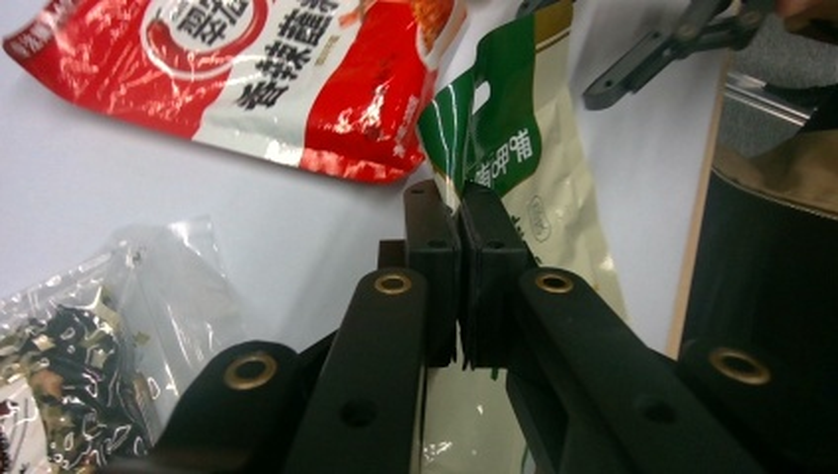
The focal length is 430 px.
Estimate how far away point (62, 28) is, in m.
0.225
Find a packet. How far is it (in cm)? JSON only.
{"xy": [289, 81], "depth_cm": 23.3}
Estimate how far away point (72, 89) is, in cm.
22.0
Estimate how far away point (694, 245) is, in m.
0.229
